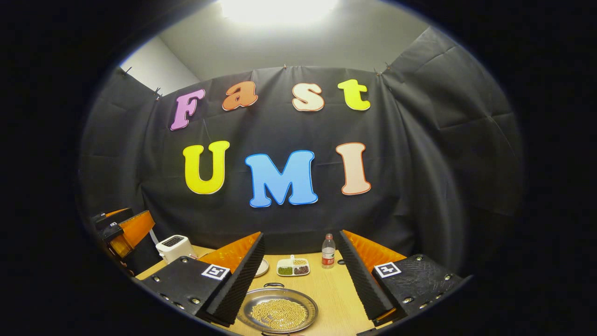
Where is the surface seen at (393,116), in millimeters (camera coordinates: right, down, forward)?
(638, -420, 806)

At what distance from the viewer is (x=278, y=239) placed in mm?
735

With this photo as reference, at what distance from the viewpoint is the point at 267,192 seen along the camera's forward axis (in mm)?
761

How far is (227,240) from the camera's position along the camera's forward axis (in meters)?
0.715

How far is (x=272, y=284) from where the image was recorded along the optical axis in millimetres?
454

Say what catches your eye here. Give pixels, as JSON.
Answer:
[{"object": "desk", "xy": [332, 298]}, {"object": "toaster", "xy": [175, 246]}]

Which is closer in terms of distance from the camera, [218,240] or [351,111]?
[218,240]

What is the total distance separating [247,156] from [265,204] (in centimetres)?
30.8

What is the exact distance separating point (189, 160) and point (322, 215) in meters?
0.840

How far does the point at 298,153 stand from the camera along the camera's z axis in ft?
2.551

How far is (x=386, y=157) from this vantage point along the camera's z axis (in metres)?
0.788

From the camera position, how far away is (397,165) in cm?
76.1

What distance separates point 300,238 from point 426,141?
97.3cm

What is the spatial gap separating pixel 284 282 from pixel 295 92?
1.169 metres

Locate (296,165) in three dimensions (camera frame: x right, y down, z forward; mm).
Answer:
(-16, -36, 771)

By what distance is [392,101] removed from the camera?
832mm
